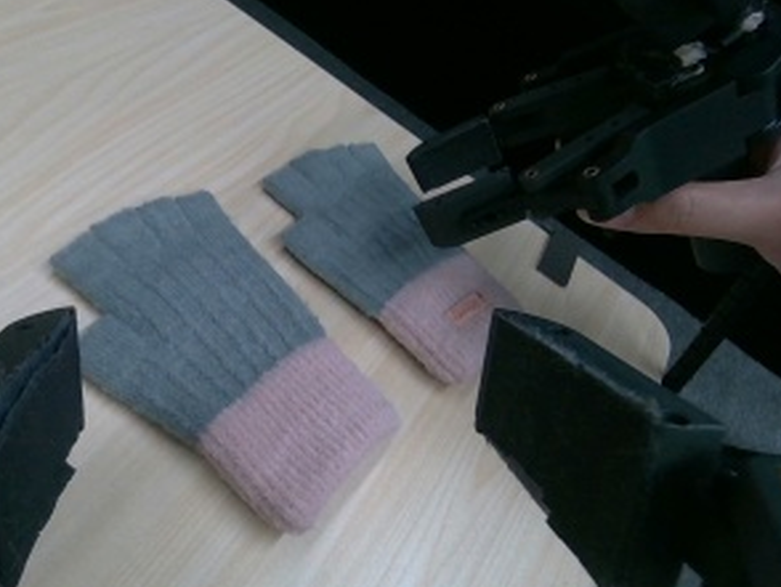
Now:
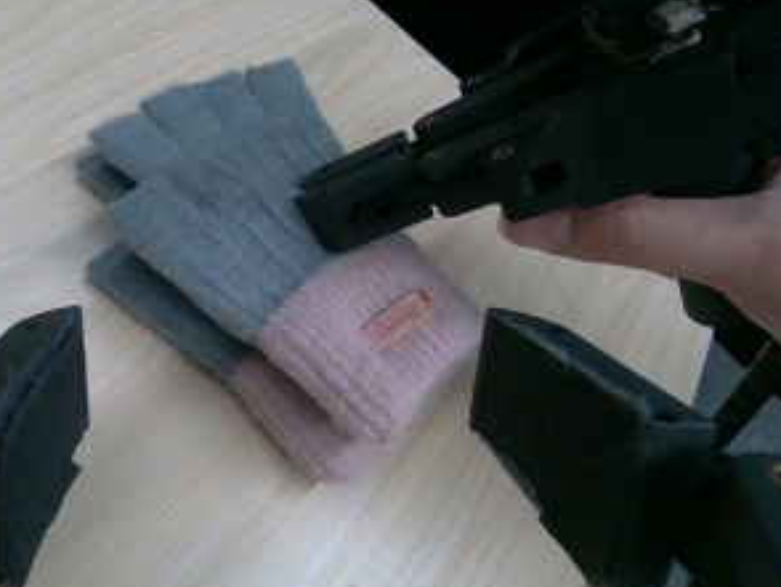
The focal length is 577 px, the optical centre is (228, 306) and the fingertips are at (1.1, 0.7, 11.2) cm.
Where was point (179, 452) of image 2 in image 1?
[155, 516]
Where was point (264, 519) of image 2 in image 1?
[234, 571]
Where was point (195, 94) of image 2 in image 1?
[138, 216]
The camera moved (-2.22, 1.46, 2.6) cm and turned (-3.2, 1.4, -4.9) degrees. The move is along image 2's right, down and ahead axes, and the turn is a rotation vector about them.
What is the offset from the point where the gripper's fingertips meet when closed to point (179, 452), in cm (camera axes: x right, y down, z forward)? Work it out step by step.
In image 1: (155, 516)
Lens distortion: small
With the camera's turn undone = (155, 516) rotated by (3.2, -1.4, 4.9) degrees = (126, 473)
Disparity in x = 126 - 179 = -53 px
Pixels from centre = 126 - 228 = -102 px
Depth = (focal length * move right - pixels from centre * move ahead) / disparity = (577 * (-2.22) - (-102) * 2.6) / (-53) = (-1280.94 - (-265.2)) / (-53) = -1015.74 / (-53) = 19.2 cm
Right of the camera = (x - centre x) * depth / focal length = (179 - 228) * 19.2 / 577 = -1.6 cm
Down from the camera = (y - centre y) * depth / focal length = (452 - 306) * 19.2 / 577 = 4.9 cm
Offset = (right, down, depth) - fingertips = (-1.6, 4.9, 19.2) - (1.1, 0.7, 11.2) = (-2.7, 4.2, 8.0) cm
Between the fingers? no
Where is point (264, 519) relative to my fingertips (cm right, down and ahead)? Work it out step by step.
In image 1: (234, 571)
Lens distortion: small
With the camera's turn undone = (234, 571) rotated by (3.2, -1.4, 4.9) degrees = (199, 532)
Disparity in x = 199 - 264 = -65 px
Pixels from centre = 199 - 228 = -29 px
Depth = (focal length * move right - pixels from centre * move ahead) / disparity = (577 * (-2.22) - (-29) * 2.6) / (-65) = (-1280.94 - (-75.4)) / (-65) = -1205.54 / (-65) = 18.5 cm
Right of the camera = (x - centre x) * depth / focal length = (264 - 228) * 18.5 / 577 = 1.2 cm
Down from the camera = (y - centre y) * depth / focal length = (519 - 306) * 18.5 / 577 = 6.8 cm
Offset = (right, down, depth) - fingertips = (1.2, 6.8, 18.5) - (1.1, 0.7, 11.2) = (0.1, 6.1, 7.3) cm
Between the fingers? no
